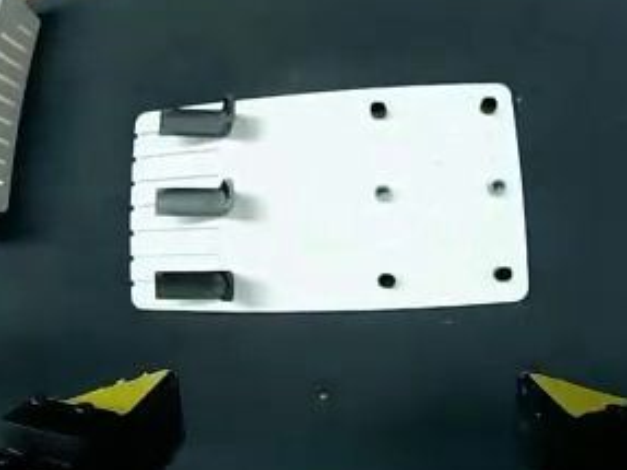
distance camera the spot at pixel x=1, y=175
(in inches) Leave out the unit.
15
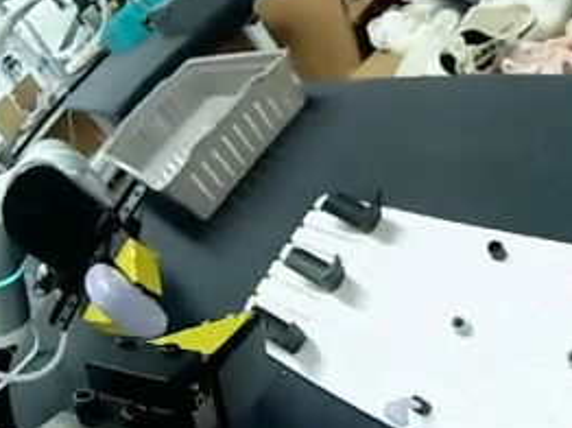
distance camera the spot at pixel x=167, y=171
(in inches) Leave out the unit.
30
